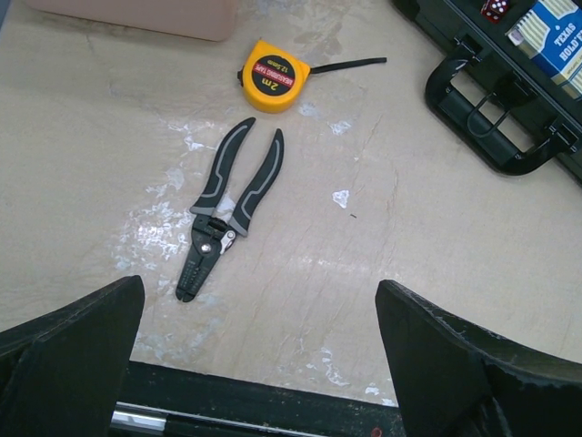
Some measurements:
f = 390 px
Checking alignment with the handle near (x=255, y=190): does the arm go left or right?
Left.
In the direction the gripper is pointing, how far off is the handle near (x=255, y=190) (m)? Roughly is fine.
0.18 m.
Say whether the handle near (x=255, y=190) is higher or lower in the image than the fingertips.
Higher.
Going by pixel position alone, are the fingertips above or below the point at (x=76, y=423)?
Above.
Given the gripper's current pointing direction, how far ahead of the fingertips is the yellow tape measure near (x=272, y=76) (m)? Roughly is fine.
0.26 m.
